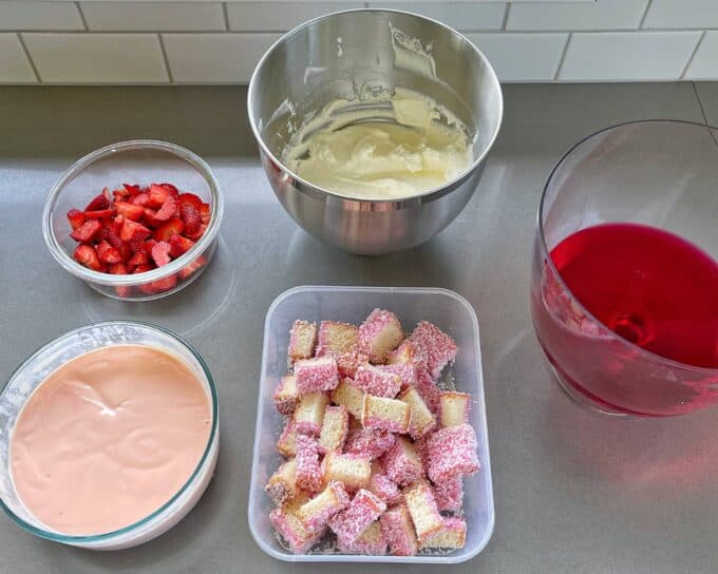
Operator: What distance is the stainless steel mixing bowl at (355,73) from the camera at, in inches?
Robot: The camera is 41.7 in from the stainless steel mixing bowl at (355,73).
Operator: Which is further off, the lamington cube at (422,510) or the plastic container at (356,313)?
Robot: The plastic container is the more distant one.
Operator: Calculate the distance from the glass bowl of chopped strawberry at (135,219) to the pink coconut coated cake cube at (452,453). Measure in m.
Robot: Just about 0.356 m.
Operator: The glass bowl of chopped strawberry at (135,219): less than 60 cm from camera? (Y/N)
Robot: N
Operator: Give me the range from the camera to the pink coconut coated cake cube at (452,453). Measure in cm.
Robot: Approximately 88.2 cm.
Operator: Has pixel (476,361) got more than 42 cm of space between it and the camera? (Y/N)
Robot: Y
